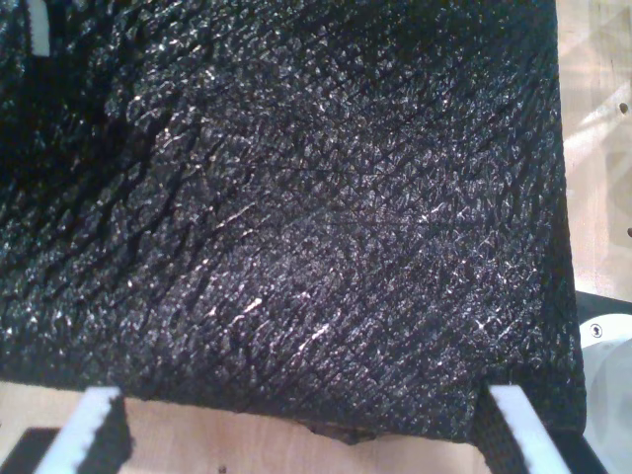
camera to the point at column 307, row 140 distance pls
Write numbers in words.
Two hundred eighty-one millimetres.
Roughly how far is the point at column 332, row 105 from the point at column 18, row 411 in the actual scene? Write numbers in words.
Two hundred eleven millimetres.
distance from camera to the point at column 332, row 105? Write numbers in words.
Two hundred ninety-three millimetres.
